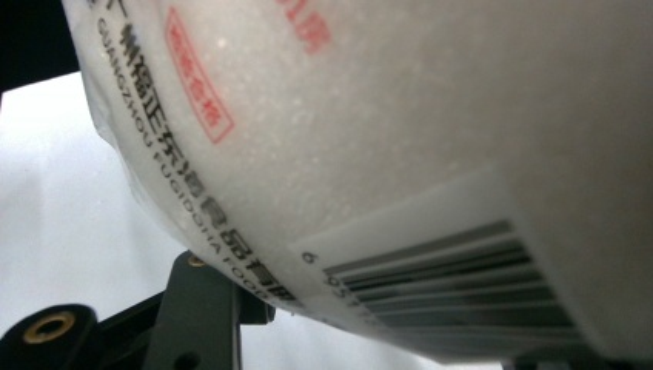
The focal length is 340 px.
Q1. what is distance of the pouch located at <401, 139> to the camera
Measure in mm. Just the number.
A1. 37

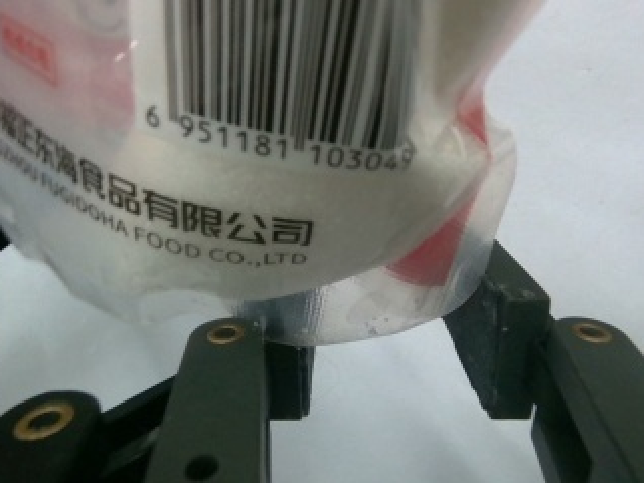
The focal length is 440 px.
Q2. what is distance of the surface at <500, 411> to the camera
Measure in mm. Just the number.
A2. 77

